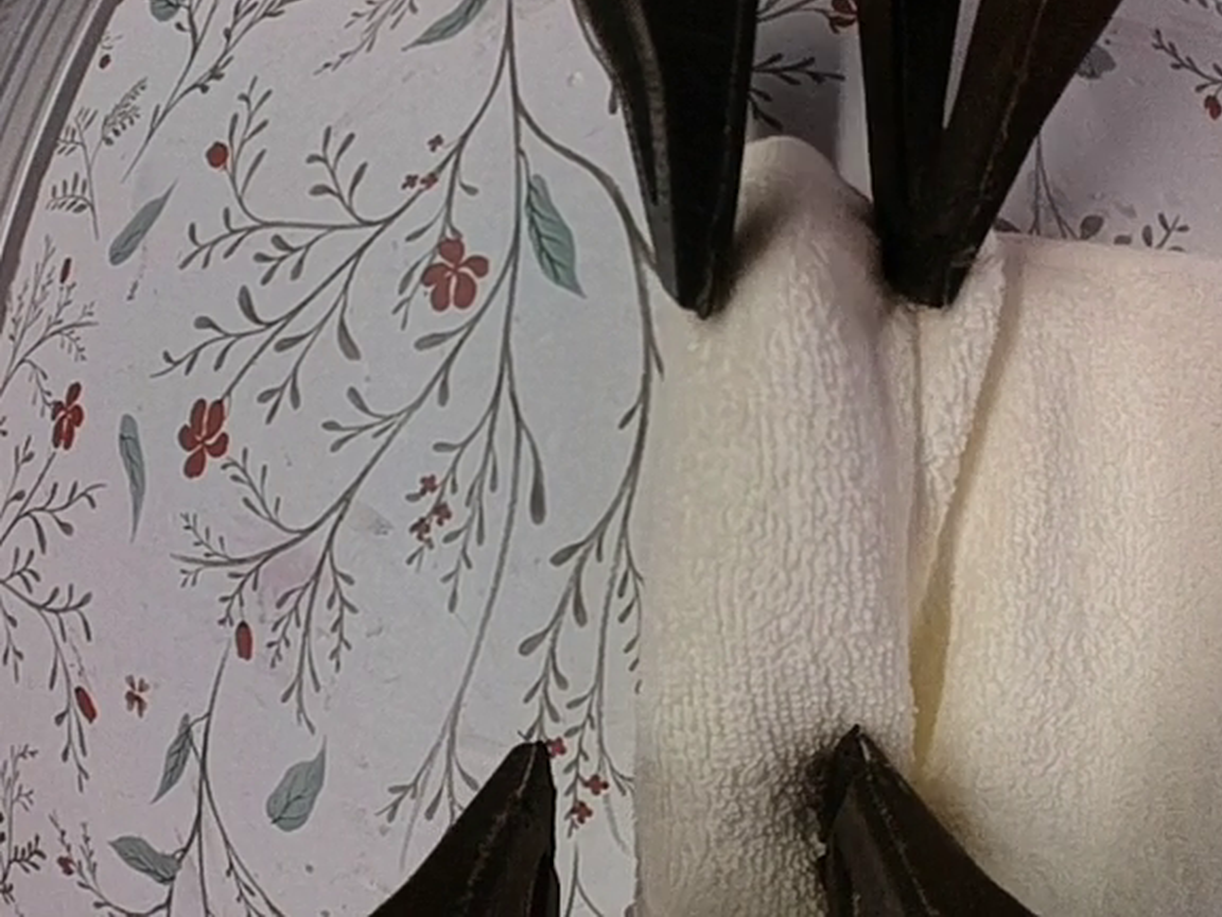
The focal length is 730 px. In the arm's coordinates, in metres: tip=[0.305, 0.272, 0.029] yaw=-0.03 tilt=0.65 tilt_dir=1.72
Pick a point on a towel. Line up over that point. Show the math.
Towel: pixel (1030, 529)
Where the gripper would land: (691, 773)
Error right in the image ≈ 0.053 m
Error up in the image ≈ 0.033 m
Image right, in the arm's axes = (cos(yaw), sin(yaw)) = (cos(-0.03), sin(-0.03)) = (1.000, -0.030)
Image up, in the arm's axes = (-sin(yaw), cos(yaw)) = (0.030, 1.000)
Move = error right · image right + error up · image up = 0.053 · (1.000, -0.030) + 0.033 · (0.030, 1.000) = (0.054, 0.031) m
New position = tip + move = (0.305, 0.272) + (0.054, 0.031) = (0.359, 0.303) m
Distance to move = √(0.054² + 0.031²) = 0.062 m
Lined up before moving (within 0.02 m)? 0.062 ≥ 0.02, so no
